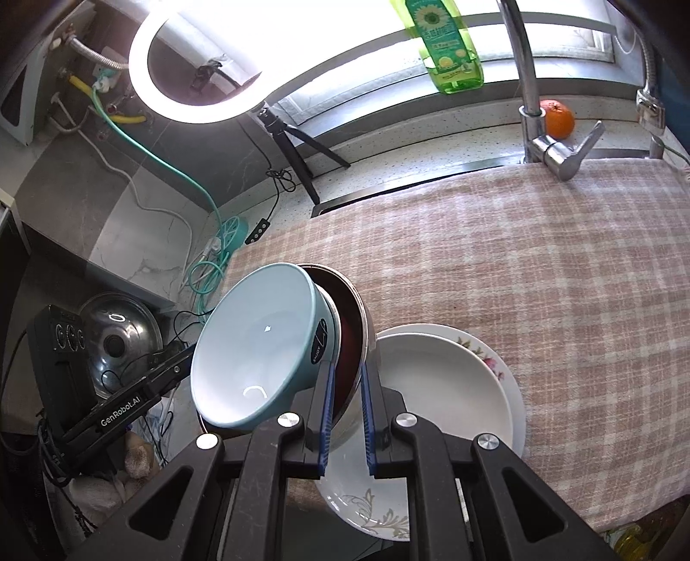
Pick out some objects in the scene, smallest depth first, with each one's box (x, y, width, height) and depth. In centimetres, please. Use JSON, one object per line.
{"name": "white plate", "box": [378, 324, 148, 132], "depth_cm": 18.7}
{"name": "white plate", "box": [317, 326, 196, 215], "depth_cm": 22.3}
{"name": "black tripod", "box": [254, 104, 96, 101], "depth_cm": 36.5}

